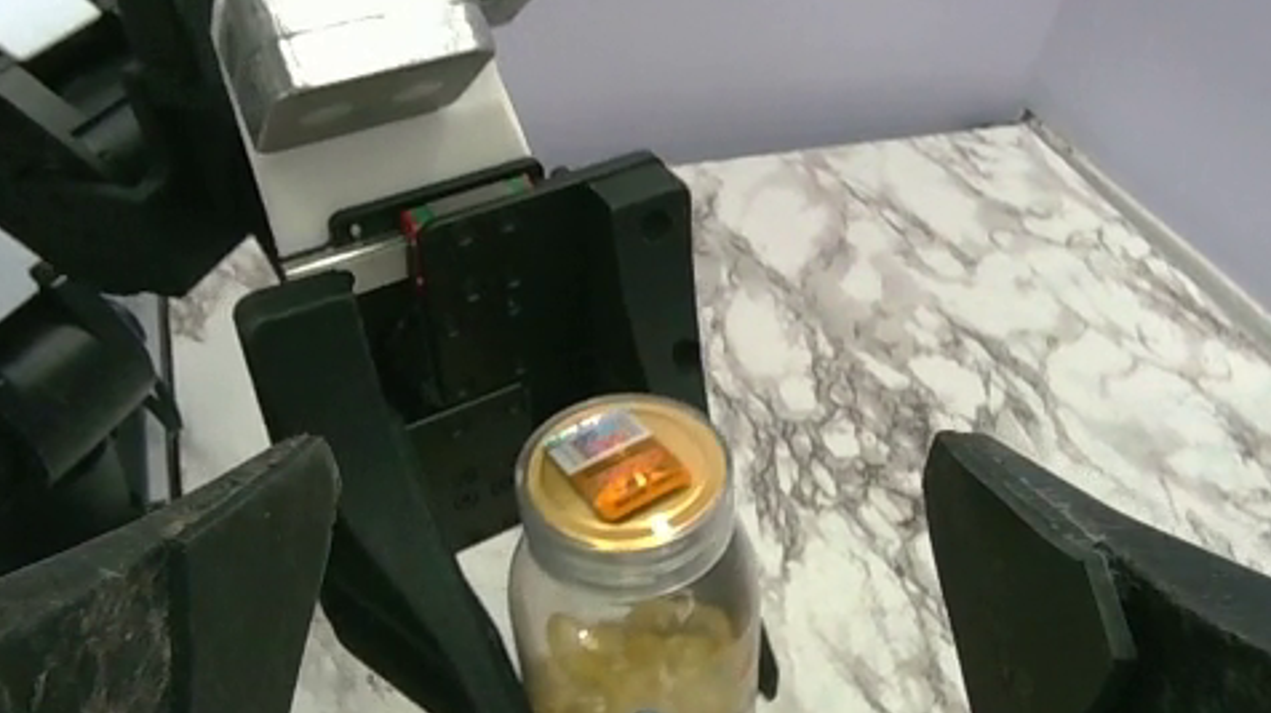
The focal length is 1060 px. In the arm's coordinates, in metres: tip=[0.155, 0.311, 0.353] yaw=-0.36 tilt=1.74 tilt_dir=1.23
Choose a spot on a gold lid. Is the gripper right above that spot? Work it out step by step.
Gold lid: at (551, 503)
Where the gripper would land: (594, 683)
Offset right in the picture ≈ -0.010 m
Offset up in the picture ≈ 0.018 m
Picture right, in the arm's axes = (cos(yaw), sin(yaw)) = (cos(-0.36), sin(-0.36)) = (0.936, -0.352)
Picture up, in the arm's axes = (-sin(yaw), cos(yaw)) = (0.352, 0.936)
Move = offset right × picture right + offset up × picture up = -0.010 × (0.936, -0.352) + 0.018 × (0.352, 0.936) = (-0.003, 0.020) m
Goal = tip + move = (0.155, 0.311) + (-0.003, 0.020) = (0.152, 0.331) m
Length of the move = √((-0.003)² + 0.020²) = 0.02022 m
Lined up (within 0.02 m)? 0.02022 ≥ 0.02, so no
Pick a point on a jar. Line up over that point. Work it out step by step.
Jar: at (634, 596)
Where the gripper would land: (594, 683)
Offset right in the picture ≈ 0.005 m
Offset up in the picture ≈ 0.006 m
Picture right, in the arm's axes = (cos(yaw), sin(yaw)) = (cos(-0.36), sin(-0.36)) = (0.936, -0.352)
Picture up, in the arm's axes = (-sin(yaw), cos(yaw)) = (0.352, 0.936)
Move = offset right × picture right + offset up × picture up = 0.005 × (0.936, -0.352) + 0.006 × (0.352, 0.936) = (0.007, 0.004) m
Goal = tip + move = (0.155, 0.311) + (0.007, 0.004) = (0.162, 0.315) m
Length of the move = √(0.007² + 0.004²) = 0.008 m
Lined up before the move (within 0.02 m)? 0.008 < 0.02, so yes
